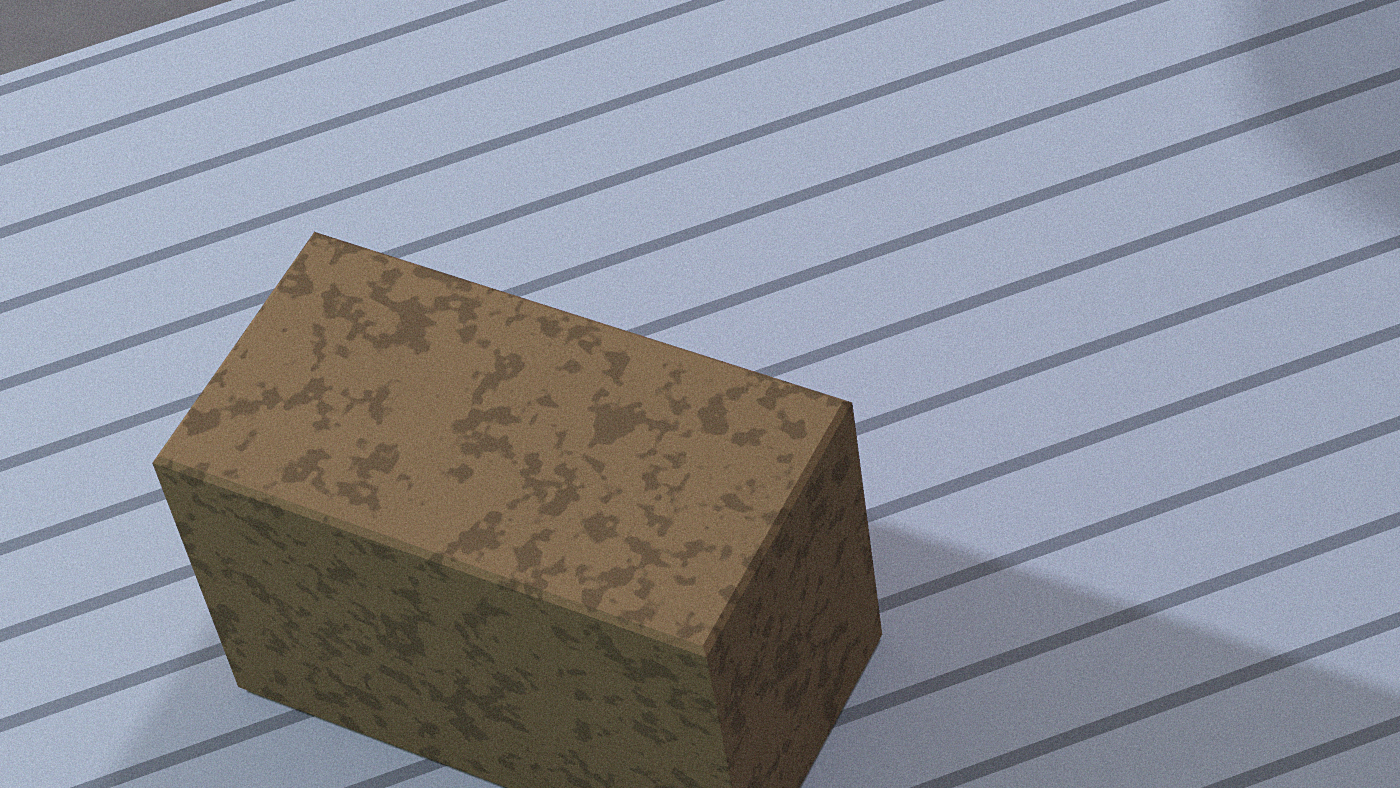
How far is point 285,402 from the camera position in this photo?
443 millimetres

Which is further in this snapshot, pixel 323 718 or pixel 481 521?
pixel 323 718

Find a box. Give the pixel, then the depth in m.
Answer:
[524, 534], 0.426 m

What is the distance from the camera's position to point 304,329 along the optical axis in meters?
0.45

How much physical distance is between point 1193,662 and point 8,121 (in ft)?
0.67

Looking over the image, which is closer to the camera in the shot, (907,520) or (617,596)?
(617,596)

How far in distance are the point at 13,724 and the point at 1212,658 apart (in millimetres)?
159

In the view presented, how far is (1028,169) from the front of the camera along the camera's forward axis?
1.710 ft

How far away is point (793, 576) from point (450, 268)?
10.8cm

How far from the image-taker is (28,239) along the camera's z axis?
0.54 metres

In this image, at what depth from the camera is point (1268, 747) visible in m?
0.46

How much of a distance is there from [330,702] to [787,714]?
63 millimetres

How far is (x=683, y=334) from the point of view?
509 mm

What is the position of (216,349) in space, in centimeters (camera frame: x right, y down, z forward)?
(-6.9, -0.6, 51.7)

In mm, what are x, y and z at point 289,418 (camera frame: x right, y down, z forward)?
(-50, 3, 441)

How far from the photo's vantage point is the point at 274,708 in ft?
1.57

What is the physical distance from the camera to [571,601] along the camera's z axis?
42.0cm

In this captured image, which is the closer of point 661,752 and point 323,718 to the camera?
point 661,752
